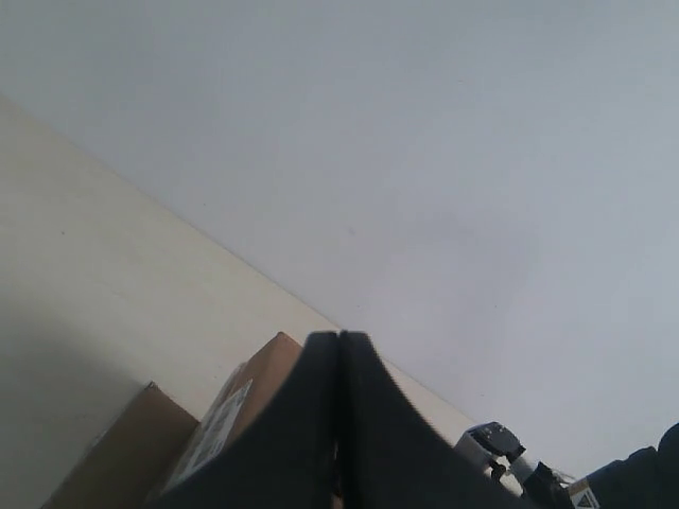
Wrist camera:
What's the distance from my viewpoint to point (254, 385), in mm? Roughly 327 mm from the viewpoint.
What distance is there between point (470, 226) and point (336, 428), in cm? About 61.6 cm, straight-line.
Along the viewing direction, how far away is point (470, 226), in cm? Around 68.6 cm.
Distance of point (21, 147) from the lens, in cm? Roughly 56.3 cm from the viewpoint.
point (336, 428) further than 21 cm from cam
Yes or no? no
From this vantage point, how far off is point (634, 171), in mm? About 658 mm.
